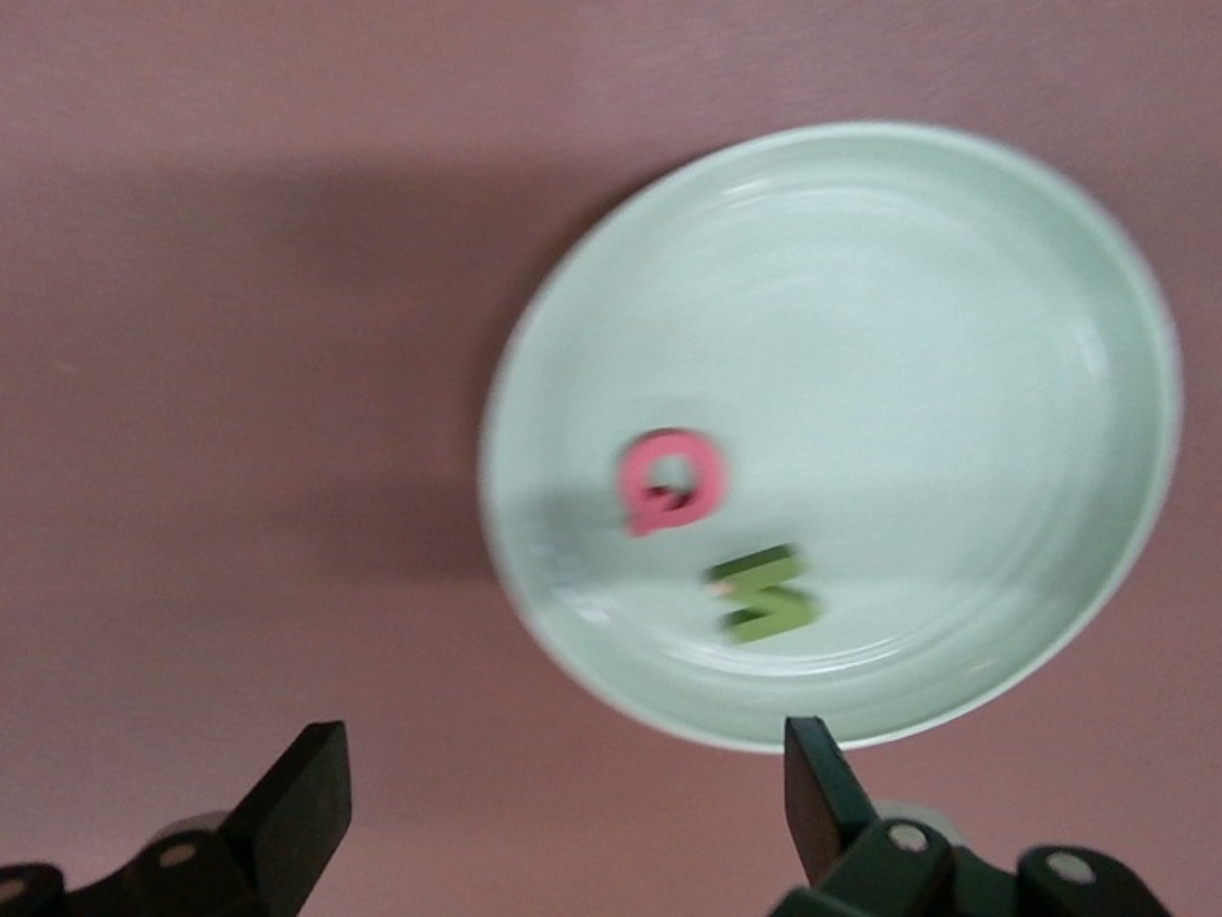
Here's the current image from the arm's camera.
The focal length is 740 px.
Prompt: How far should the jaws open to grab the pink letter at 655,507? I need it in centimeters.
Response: Approximately 3.4 centimeters.

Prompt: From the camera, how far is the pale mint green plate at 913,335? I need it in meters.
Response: Approximately 0.220 meters.

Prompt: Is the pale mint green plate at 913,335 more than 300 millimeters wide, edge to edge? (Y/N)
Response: N.

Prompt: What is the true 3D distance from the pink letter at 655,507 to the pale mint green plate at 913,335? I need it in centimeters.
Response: Approximately 9.4 centimeters.

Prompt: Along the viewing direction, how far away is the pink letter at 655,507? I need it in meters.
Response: Approximately 0.237 meters.

